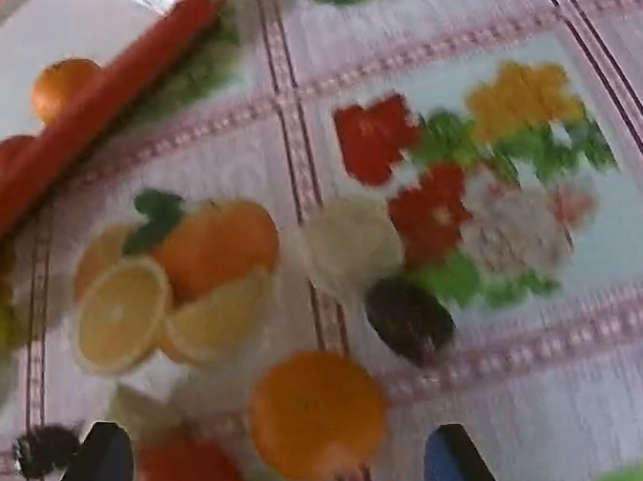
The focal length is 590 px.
### Is a gripper opening of 3.2cm wide enough to fit around the dark fruit at 407,320?
Yes.

### How should the pale chunk at 353,241 be displaced, using the camera's left/right, up/down and forward/back directions, so that it sits where the dark fruit at 407,320 is?
Right by 1.4cm, down by 2.2cm and back by 0.7cm.

